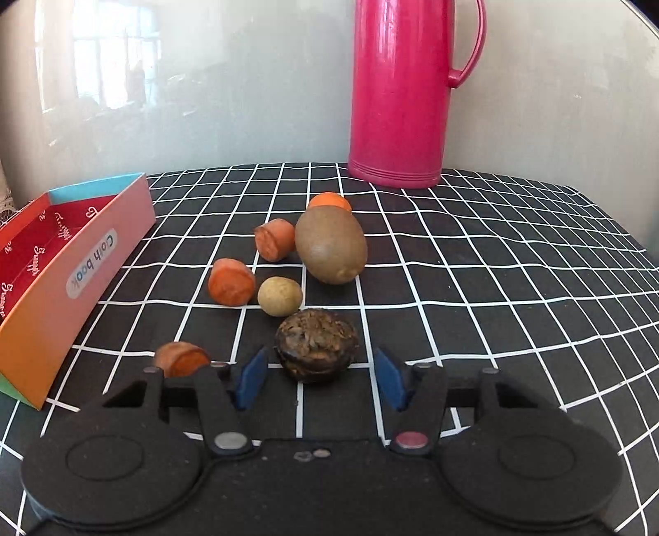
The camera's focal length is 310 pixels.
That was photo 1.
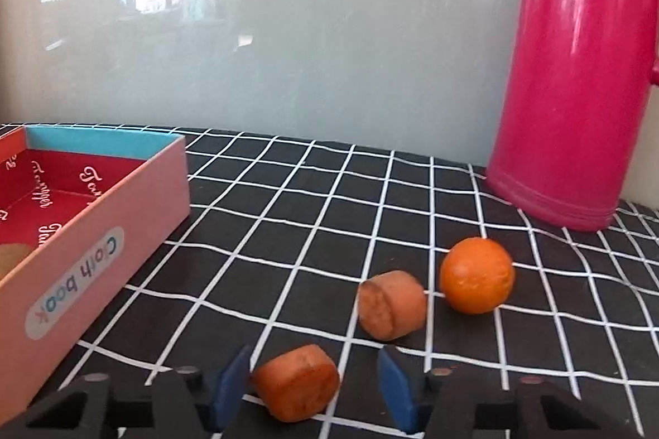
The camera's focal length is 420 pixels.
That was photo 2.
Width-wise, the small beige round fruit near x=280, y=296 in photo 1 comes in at 3 centimeters.
